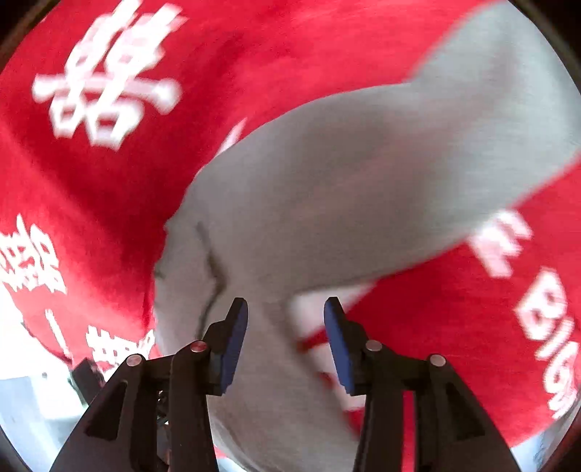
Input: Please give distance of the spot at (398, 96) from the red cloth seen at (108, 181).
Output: 13.1 in.
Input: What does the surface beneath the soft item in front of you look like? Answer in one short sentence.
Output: It is a bright red sheet-like surface printed with white characters.
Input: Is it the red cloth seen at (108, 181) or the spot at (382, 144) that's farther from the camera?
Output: The red cloth seen at (108, 181).
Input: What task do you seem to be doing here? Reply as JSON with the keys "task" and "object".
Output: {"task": "handling or folding fabric", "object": "grey cloth item"}
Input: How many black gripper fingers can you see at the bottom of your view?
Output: Two fingers
